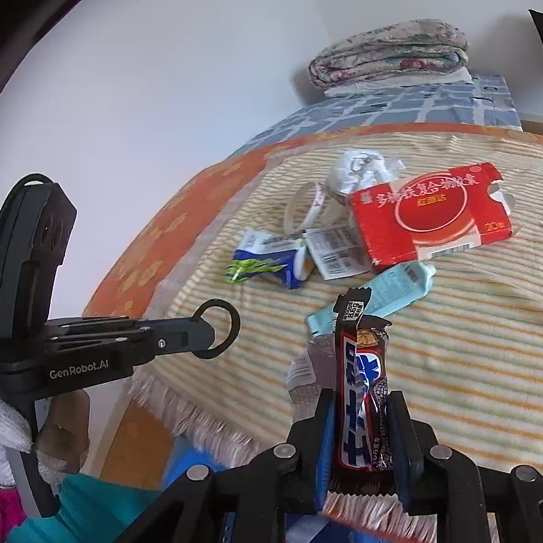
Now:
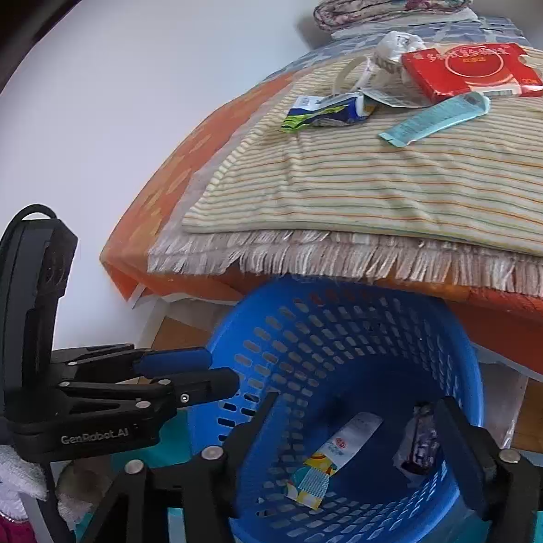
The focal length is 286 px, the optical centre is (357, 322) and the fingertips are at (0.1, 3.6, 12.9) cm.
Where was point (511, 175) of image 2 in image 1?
[422, 403]
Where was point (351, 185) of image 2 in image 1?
[273, 387]
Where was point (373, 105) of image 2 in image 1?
[312, 264]
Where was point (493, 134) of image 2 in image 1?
[422, 333]
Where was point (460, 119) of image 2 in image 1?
[392, 309]
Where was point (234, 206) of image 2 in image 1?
[183, 361]
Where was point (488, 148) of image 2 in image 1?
[410, 360]
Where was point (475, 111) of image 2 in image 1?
[413, 293]
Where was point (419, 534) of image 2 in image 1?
out of view
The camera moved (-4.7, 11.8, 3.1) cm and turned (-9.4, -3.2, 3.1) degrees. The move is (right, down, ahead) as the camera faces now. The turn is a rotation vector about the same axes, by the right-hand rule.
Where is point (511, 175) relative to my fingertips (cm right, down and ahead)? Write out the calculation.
Match in image 1: (422, 403)
Lens distortion: too large to triangulate
Depth by eye ≈ 15.0 cm
Right of the camera ≈ 10.1 cm
Down from the camera ≈ -9.7 cm
From the fingertips = (right, down, depth) - fingertips = (10.1, -9.7, 15.0) - (0.1, 3.6, 12.9) = (10.0, -13.3, 2.1) cm
Between the fingers? no
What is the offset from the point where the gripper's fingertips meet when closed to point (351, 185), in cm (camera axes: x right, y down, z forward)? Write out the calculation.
Match in image 1: (273, 387)
Lens distortion: too large to triangulate
Depth by eye ≈ 18.9 cm
Right of the camera ≈ -0.4 cm
Down from the camera ≈ -9.8 cm
From the fingertips = (right, down, depth) - fingertips = (-0.4, -9.8, 18.9) - (0.1, 3.6, 12.9) = (-0.5, -13.4, 6.0) cm
Between the fingers? no
